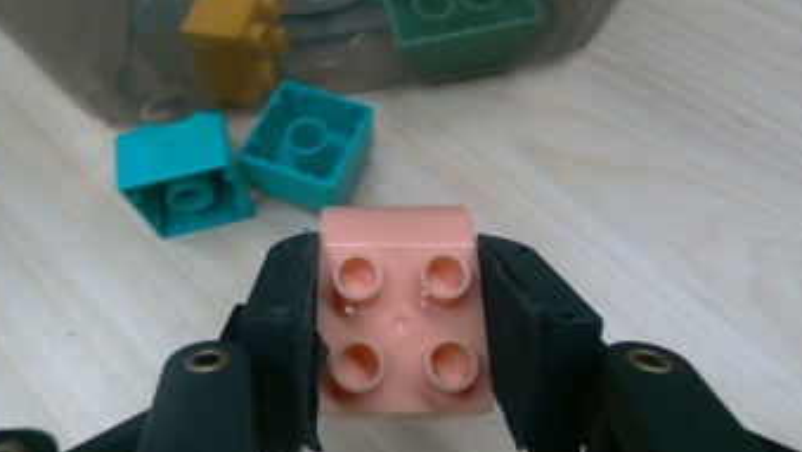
Operator: Does the turquoise hollow plastic brick at pixel (183,185) sit sideways between the salmon-pink four-stud brick at pixel (398,282) and the image's left edge?
Robot: Yes.
Operator: A mislabeled point sits on the salmon-pink four-stud brick at pixel (398,282) although it was supposed to mark the turquoise hollow plastic brick at pixel (183,185). Is the mistake an offset to the left or right?
Robot: Right.
Operator: If a photographer sorted just the salmon-pink four-stud brick at pixel (398,282) and the turquoise hollow plastic brick at pixel (183,185) into near and far layers, would the turquoise hollow plastic brick at pixel (183,185) go in the background or the foreground?
Robot: The background.
Operator: For the salmon-pink four-stud brick at pixel (398,282) and the turquoise hollow plastic brick at pixel (183,185) to be equally far from the camera by moving only the salmon-pink four-stud brick at pixel (398,282), should the salmon-pink four-stud brick at pixel (398,282) go toward the camera or away from the camera?
Robot: Away from the camera.
